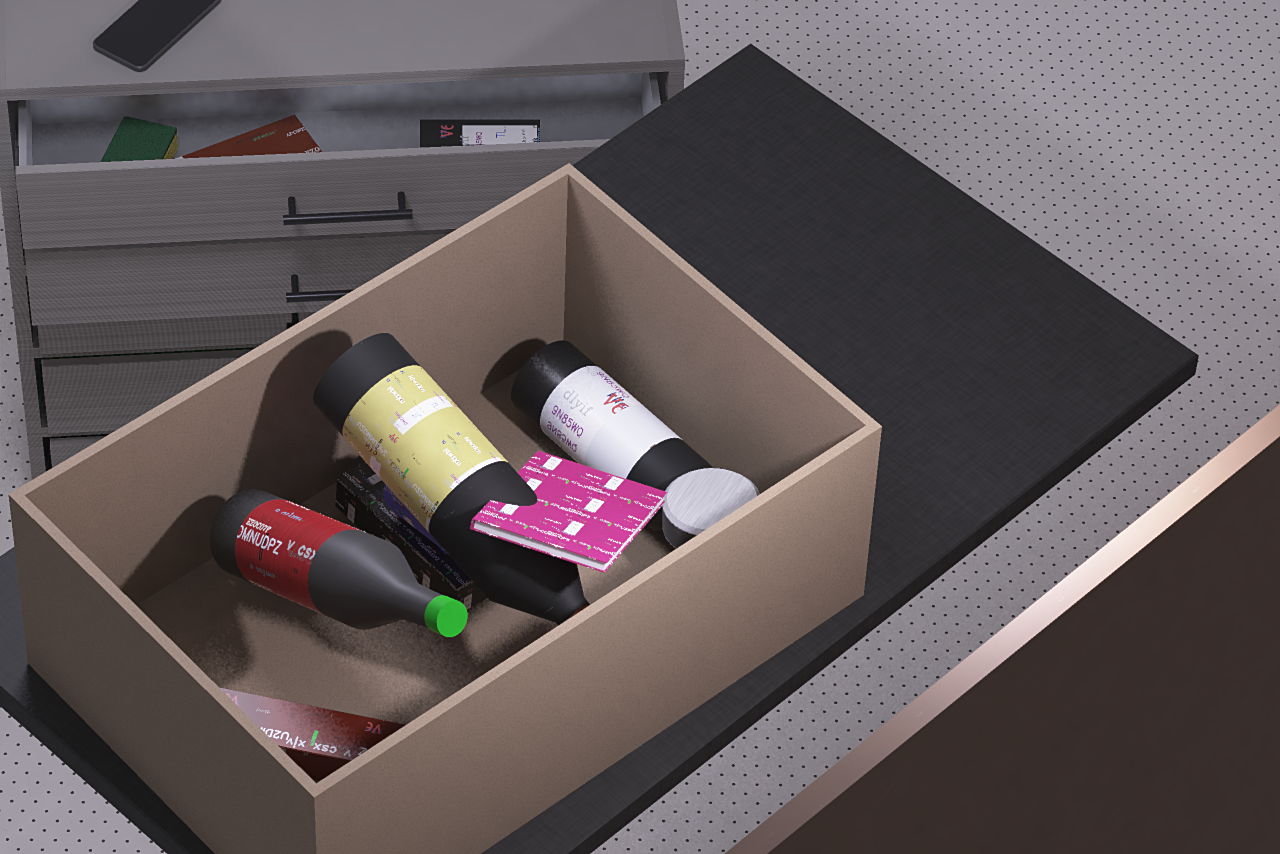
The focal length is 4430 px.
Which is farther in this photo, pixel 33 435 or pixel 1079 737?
pixel 33 435

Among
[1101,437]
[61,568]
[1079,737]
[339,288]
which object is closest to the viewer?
[1079,737]

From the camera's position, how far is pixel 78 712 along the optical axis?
3731 mm

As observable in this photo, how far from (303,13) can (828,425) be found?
3.868ft

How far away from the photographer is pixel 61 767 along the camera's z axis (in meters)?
4.871

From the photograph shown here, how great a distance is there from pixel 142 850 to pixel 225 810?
1252 millimetres

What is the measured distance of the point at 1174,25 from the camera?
572.2 cm

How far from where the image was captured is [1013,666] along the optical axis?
3116mm

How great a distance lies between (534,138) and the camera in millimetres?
4674

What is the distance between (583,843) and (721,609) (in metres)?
0.225

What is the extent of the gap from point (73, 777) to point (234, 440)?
1193 mm

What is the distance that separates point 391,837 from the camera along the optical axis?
139.04 inches

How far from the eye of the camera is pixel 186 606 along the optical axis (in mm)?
3812

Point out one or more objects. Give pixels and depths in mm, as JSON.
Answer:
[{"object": "book", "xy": [573, 512], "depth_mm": 3645}]

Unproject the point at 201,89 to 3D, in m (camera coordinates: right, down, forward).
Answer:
(-0.459, -0.353, 4.635)

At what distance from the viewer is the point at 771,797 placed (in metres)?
4.874

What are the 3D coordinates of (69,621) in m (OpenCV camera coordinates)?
(-0.468, 0.160, 3.640)

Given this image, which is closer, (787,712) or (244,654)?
(244,654)
